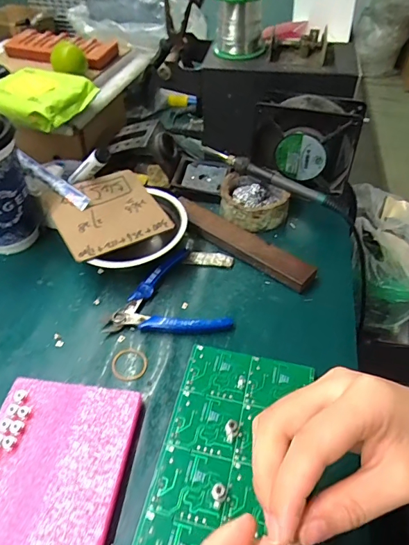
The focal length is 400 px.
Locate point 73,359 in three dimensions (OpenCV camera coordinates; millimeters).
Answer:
(-120, 80, 363)

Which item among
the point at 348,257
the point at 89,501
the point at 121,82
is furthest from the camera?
the point at 121,82

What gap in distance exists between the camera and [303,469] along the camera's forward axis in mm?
179

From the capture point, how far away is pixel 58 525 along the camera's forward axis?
26.2cm

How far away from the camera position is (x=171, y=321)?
0.376 meters

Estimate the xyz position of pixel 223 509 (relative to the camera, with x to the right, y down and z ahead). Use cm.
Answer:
(1.3, 16.1, 26.9)

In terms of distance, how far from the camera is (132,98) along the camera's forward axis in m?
0.705

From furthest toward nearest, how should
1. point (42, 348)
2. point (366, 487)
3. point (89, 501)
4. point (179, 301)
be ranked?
1. point (179, 301)
2. point (42, 348)
3. point (89, 501)
4. point (366, 487)

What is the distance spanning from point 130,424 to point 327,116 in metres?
0.370

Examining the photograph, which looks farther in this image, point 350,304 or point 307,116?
point 307,116

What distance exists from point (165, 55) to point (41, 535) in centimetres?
52.5

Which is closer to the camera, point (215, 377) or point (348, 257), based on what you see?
point (215, 377)

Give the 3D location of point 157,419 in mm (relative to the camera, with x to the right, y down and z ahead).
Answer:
(-38, 120, 324)

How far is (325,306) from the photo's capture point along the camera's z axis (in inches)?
15.67

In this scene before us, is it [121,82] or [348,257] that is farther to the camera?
[121,82]

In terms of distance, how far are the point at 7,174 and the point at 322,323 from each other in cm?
34.4

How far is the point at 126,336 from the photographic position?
1.242ft

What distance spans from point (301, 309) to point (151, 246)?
0.184 meters

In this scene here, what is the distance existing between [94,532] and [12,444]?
0.299 ft

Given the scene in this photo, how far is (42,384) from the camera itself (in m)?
0.335

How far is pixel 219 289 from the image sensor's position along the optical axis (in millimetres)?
419

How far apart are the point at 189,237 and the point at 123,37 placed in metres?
0.350

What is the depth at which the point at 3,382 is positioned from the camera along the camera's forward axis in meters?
0.349
